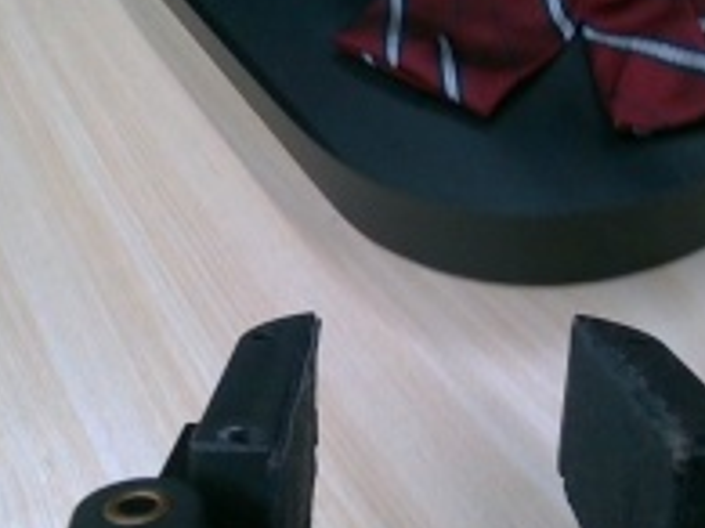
What's the camera depth reading for the point at (153, 200)? Tell me briefly.
=> 9.6 in, roughly.
Please report the distance between the lens and the point at (370, 522). Tell me briefly.
=> It's roughly 6.8 in from the lens.
Of the point at (479, 461) and the point at (106, 377), is the latter farther from the camera? Yes or no?
=> Yes
